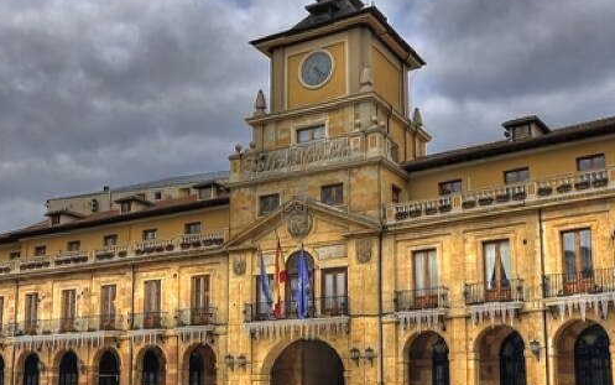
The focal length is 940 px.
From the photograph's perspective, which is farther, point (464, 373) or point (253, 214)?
point (253, 214)

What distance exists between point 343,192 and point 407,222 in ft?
12.7

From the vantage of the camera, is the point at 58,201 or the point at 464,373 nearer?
the point at 464,373

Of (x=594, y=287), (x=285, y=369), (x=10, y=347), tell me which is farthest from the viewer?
(x=10, y=347)

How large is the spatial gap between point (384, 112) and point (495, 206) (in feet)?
29.3

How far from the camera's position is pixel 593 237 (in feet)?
125

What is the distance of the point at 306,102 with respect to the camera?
48.1 metres

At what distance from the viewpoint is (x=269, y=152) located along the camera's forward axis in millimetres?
47343

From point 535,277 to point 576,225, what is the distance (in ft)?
8.89

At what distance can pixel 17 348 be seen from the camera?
55.2 metres

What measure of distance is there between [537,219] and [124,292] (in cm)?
2391

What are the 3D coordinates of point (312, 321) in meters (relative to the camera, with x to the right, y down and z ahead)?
(0.23, 5.91, 43.49)

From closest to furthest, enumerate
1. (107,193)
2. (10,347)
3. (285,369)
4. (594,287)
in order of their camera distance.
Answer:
(594,287) < (285,369) < (10,347) < (107,193)

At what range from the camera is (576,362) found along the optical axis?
39.0 metres

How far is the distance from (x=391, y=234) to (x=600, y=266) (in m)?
9.66

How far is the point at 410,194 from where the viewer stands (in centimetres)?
4626

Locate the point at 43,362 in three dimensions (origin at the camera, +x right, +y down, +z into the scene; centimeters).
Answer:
(-1495, 961, 5375)

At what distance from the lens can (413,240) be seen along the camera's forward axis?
42.5 metres

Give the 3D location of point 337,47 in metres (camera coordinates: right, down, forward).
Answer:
(1.52, -7.39, 48.00)

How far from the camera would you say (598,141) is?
40889 millimetres

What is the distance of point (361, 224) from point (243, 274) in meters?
7.11

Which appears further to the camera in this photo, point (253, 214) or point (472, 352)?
point (253, 214)

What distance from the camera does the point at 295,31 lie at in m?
48.9
